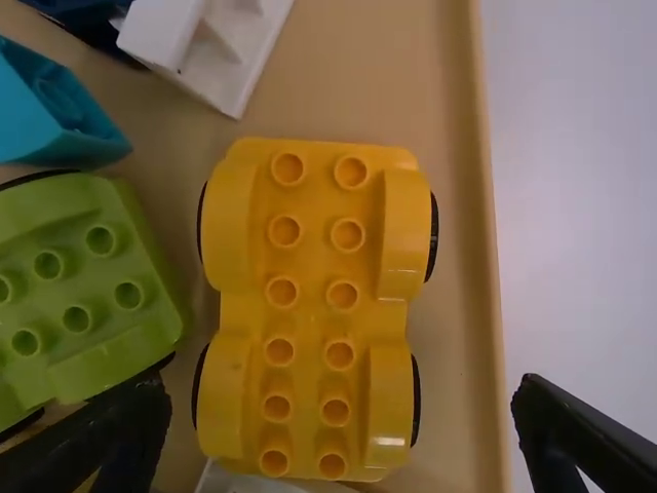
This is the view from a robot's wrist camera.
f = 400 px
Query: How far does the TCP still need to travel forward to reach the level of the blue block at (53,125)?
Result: Roughly 2.8 centimeters.
